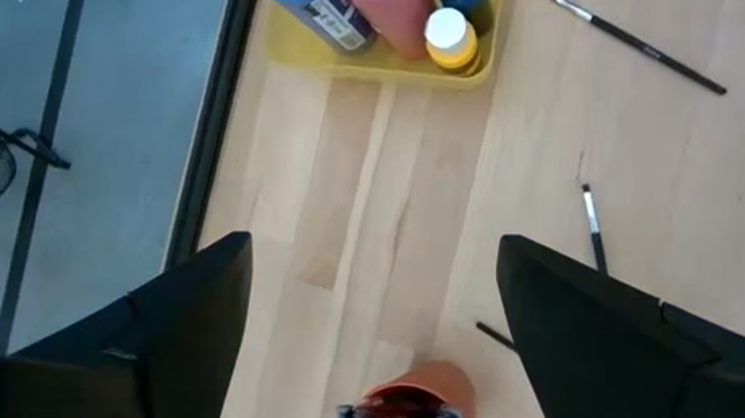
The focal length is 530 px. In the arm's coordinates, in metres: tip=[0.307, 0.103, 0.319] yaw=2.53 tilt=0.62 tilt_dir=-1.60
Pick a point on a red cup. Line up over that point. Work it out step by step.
Red cup: pixel (404, 412)
Spot straight below the gripper: (492, 250)
Offset right in the image: about -0.054 m
Offset up in the image: about -0.105 m
Image right, in the arm's axes = (cos(yaw), sin(yaw)) = (cos(2.53), sin(2.53)) = (-0.819, 0.574)
Image up, in the arm's axes = (-sin(yaw), cos(yaw)) = (-0.574, -0.819)
Move = offset right * image right + offset up * image up = -0.054 * (-0.819, 0.574) + (-0.105) * (-0.574, -0.819) = (0.104, 0.055) m
New position = tip + move = (0.307, 0.103) + (0.104, 0.055) = (0.411, 0.158) m
Distance to move = sqrt(0.104^2 + 0.055^2) = 0.118 m
Already lined up (within 0.02 m)? 0.118 >= 0.02, so no
